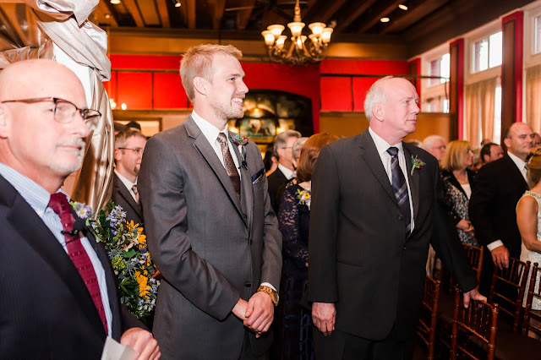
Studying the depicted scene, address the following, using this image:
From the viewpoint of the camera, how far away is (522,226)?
136 inches

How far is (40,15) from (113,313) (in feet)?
4.14

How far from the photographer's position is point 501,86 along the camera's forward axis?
1026 centimetres

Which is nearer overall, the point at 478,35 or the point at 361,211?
the point at 361,211

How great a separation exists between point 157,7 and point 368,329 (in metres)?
11.0

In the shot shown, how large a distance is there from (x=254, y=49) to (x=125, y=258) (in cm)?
1254

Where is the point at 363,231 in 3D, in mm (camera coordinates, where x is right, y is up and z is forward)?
(444, -250, 2344)

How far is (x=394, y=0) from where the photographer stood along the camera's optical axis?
11000 mm

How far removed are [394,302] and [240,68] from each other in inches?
51.5

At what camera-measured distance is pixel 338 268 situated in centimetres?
241

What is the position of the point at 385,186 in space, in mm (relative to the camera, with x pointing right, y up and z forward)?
(554, -31, 2359)

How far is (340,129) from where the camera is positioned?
12.0m

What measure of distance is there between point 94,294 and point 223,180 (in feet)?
2.68

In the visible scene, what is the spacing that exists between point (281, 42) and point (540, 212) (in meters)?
6.72

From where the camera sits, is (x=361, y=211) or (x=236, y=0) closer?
(x=361, y=211)

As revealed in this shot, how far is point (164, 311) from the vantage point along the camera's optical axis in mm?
1955

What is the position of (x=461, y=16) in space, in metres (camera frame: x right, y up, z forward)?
(4.57, 3.92, 11.71)

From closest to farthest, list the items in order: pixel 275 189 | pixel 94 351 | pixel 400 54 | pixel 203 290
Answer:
pixel 94 351 → pixel 203 290 → pixel 275 189 → pixel 400 54

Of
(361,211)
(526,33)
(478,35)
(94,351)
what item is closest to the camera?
(94,351)

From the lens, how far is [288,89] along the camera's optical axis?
12820 mm

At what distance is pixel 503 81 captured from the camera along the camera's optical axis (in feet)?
33.3

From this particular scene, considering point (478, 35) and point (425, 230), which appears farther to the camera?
point (478, 35)

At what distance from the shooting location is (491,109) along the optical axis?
1077 cm
